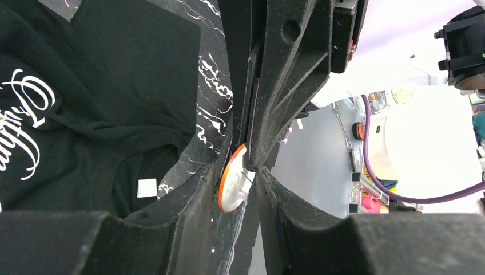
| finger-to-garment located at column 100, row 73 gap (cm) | 30.3 |
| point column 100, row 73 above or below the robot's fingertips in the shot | above |
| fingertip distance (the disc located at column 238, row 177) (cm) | 1.0 |
